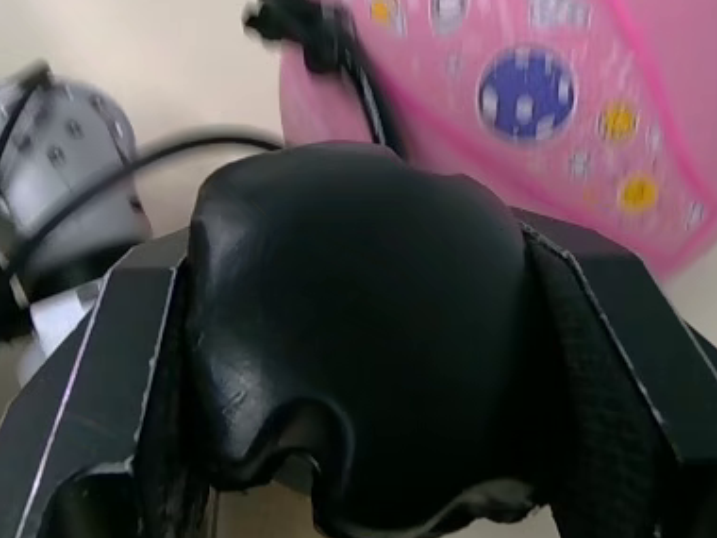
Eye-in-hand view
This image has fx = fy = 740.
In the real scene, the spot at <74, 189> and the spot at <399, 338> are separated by 19.7 centimetres, point to point.
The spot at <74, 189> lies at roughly 23.6 centimetres from the camera.
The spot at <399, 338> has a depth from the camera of 6.9 centimetres.
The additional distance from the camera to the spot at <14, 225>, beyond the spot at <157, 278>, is 16.4 centimetres.
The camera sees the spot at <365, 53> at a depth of 21.4 centimetres.
